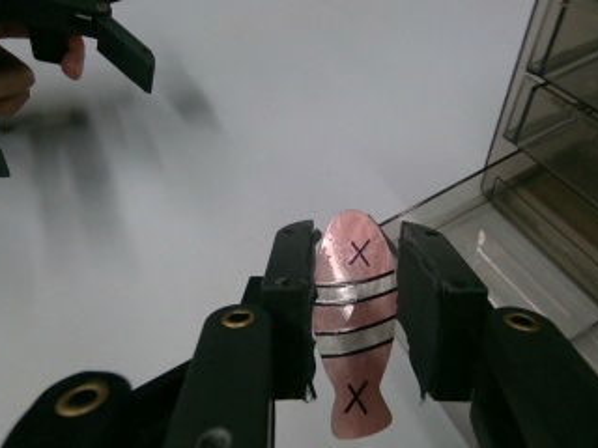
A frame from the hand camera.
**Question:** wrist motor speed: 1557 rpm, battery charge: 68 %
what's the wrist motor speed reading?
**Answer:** 1557 rpm

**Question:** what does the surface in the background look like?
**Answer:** plain, whitish and smooth

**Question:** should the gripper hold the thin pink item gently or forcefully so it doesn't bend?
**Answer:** gently

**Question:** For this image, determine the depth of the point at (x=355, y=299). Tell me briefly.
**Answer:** The point at (x=355, y=299) sits about 9.7 centimetres away.

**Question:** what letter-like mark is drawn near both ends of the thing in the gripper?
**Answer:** an x

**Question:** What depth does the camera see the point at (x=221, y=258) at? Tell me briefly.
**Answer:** 20.8 centimetres.

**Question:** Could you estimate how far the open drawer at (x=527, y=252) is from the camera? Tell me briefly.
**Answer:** Roughly 18.1 centimetres.

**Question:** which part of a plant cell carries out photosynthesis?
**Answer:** the chloroplast

